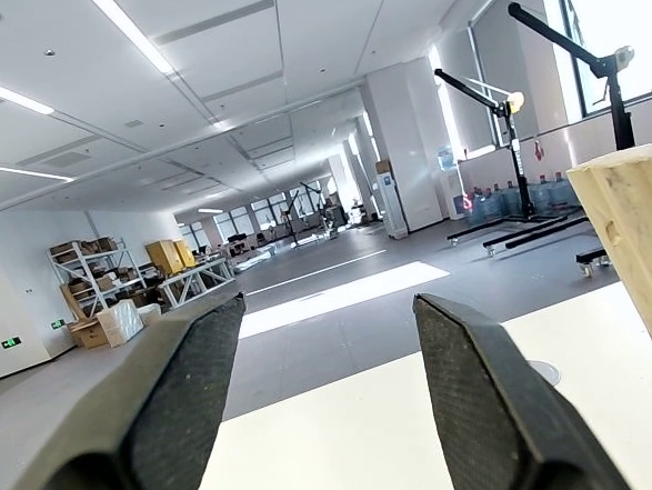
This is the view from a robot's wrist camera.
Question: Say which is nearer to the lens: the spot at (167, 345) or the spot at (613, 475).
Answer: the spot at (613, 475)

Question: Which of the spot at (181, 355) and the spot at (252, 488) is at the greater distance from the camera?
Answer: the spot at (252, 488)

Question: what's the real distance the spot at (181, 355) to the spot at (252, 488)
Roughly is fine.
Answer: 36 cm

